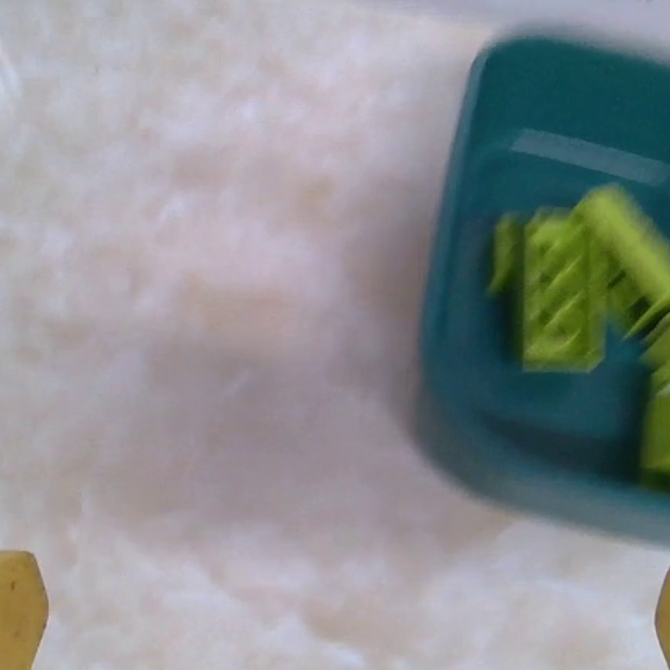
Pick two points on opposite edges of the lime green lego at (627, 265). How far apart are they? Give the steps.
True span ≈ 6.6 cm
Edges: (577, 207), (667, 312)
Span in the image = √((667 − 577)² + (312 − 207)²) = 138 px
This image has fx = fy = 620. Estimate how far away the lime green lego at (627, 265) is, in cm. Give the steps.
Depth = focal length × true span / span in the image = 620 × 6.6 / 138 = 29.7 cm
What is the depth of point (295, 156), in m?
0.340
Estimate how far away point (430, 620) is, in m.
0.228
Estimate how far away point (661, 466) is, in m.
0.247
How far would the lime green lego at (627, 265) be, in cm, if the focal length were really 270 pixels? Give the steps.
Depth = focal length × true span / span in the image = 270 × 6.6 / 138 = 12.9 cm
